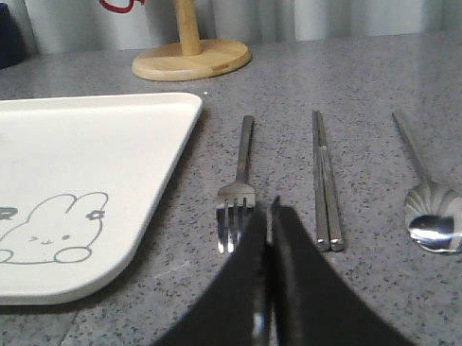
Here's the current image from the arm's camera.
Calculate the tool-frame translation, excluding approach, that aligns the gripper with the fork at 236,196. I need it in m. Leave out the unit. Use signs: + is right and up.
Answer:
(-0.021, -0.073)
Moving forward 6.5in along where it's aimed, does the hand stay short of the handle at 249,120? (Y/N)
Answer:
Y
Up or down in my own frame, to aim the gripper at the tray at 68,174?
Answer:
down
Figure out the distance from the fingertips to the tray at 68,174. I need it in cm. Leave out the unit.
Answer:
27.5
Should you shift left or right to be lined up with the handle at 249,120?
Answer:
left
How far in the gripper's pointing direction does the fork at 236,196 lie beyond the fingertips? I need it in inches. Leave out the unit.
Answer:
5.9
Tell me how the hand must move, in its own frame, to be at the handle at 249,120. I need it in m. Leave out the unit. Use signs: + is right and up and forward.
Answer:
(-0.018, -0.077, 0.287)
